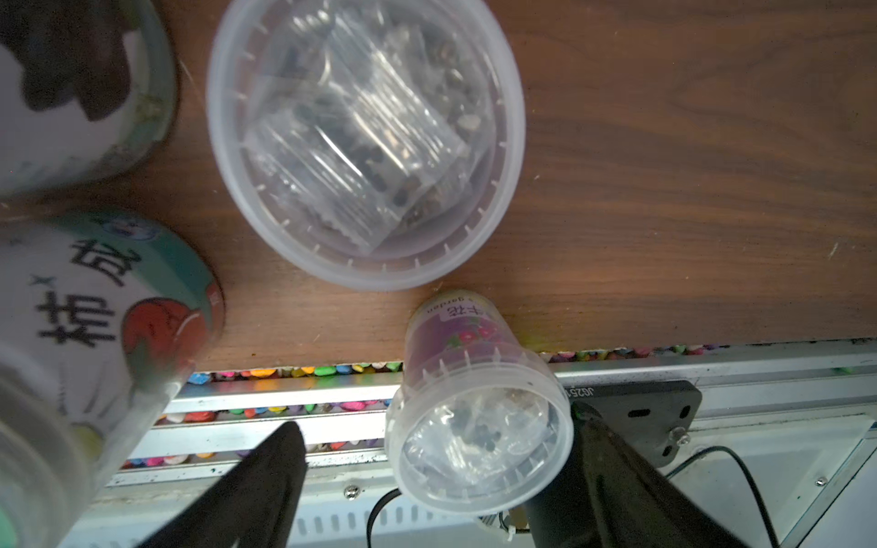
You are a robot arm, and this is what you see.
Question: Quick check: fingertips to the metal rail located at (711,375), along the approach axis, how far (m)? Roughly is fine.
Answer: 0.10 meters from the fingertips.

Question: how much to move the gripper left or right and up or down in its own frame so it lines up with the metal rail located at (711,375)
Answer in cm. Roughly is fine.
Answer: Move the gripper 19 centimeters to the right and 7 centimeters down.

